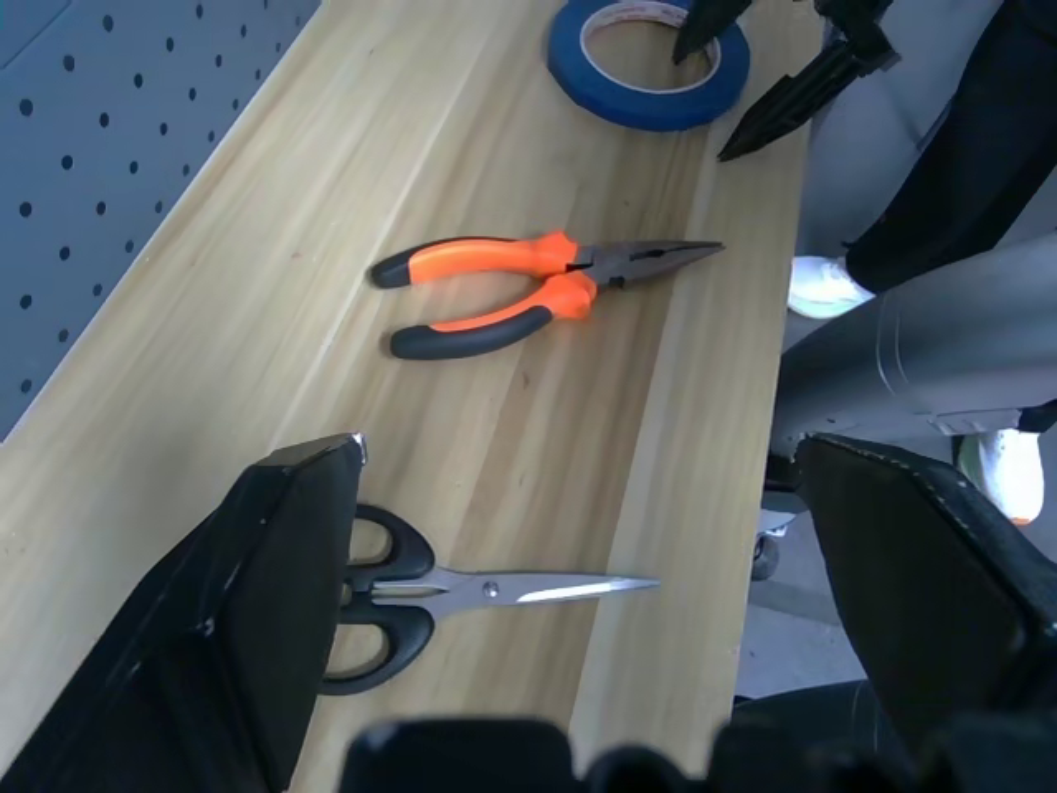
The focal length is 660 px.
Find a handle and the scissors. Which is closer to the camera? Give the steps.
Handle: pixel (567, 296), depth: about 28.0 cm
Scissors: pixel (405, 618), depth: about 22.8 cm
Comparison: 22.8 < 28.0
Closer to the camera: scissors
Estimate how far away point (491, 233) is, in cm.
31.0
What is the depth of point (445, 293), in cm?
29.3
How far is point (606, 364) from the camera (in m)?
0.282
